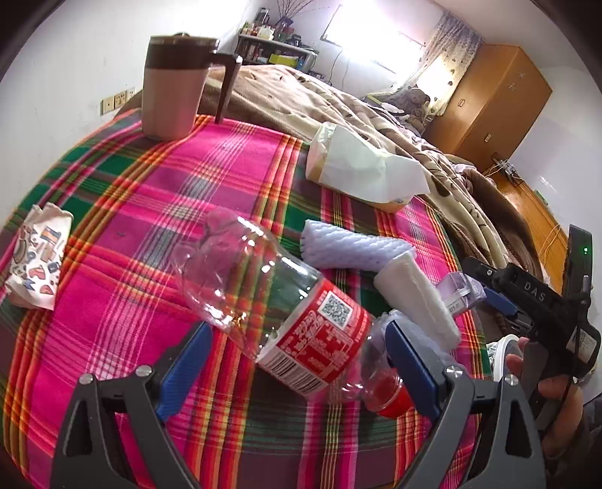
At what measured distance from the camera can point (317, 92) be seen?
0.905 metres

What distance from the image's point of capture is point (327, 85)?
48.29 inches

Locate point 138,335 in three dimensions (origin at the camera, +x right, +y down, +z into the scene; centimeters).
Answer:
(-9.4, 4.5, 10.7)

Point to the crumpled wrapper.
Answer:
[36,260]

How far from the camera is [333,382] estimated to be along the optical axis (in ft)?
0.311

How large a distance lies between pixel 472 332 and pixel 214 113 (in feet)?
1.866

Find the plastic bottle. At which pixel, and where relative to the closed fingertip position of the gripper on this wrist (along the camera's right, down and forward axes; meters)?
[286, 312], offset (-0.005, -0.012, -0.035)

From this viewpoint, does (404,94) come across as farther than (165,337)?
Yes

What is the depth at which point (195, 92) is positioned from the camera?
196mm

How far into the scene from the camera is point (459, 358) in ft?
0.617

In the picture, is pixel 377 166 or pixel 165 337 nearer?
pixel 165 337

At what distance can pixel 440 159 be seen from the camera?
0.900 metres

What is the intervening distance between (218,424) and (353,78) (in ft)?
9.011

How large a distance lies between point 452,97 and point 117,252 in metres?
2.838

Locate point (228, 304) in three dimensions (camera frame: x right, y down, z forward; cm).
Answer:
(-3.2, 2.1, 10.3)

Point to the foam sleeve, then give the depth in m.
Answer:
(350, 252), 0.174 m

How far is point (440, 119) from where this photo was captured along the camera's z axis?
177.2 cm

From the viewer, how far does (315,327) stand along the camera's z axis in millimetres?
93

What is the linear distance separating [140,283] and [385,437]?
0.653 ft

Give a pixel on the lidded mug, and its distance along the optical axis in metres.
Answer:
(173, 87), 0.171 metres

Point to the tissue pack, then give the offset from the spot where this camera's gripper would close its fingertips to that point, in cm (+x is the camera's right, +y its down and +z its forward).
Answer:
(361, 169), offset (7.2, -13.6, 11.2)

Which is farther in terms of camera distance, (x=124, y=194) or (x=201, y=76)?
(x=201, y=76)

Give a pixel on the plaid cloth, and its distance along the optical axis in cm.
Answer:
[233, 181], 21.6 cm
